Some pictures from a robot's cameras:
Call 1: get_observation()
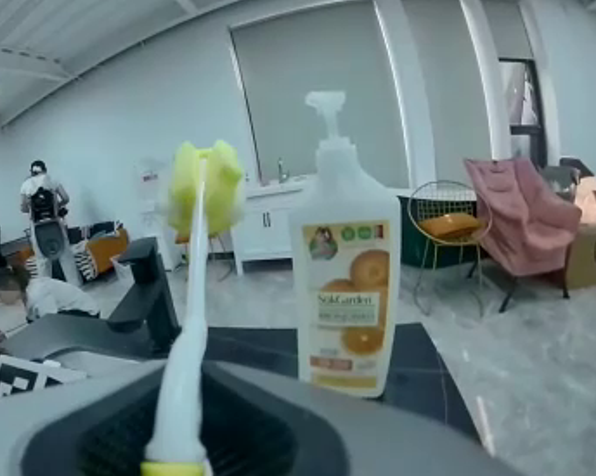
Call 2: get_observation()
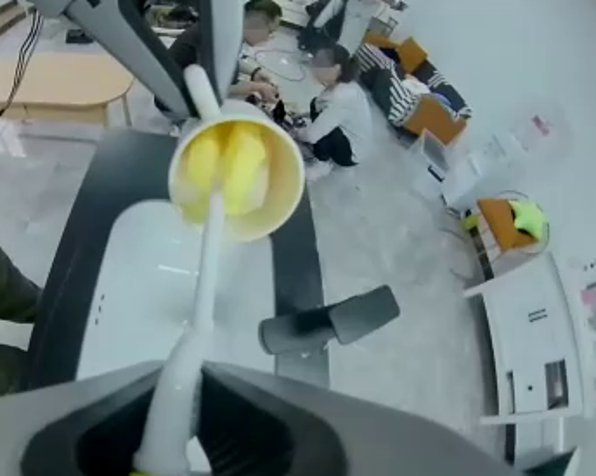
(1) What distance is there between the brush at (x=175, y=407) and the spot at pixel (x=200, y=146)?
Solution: Roughly 0.5 ft
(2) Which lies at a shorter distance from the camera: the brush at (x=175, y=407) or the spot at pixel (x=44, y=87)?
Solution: The brush at (x=175, y=407)
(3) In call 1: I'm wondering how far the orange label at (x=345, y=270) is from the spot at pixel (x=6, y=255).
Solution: Roughly 16.0 ft
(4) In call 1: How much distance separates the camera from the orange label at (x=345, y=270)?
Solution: Roughly 0.8 ft
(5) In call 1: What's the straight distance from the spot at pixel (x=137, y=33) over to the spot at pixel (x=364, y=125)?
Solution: Roughly 8.5 ft
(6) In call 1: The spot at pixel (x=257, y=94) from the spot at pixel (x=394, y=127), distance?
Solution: Roughly 4.7 ft
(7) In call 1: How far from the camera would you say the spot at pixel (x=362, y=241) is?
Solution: Roughly 0.7 ft
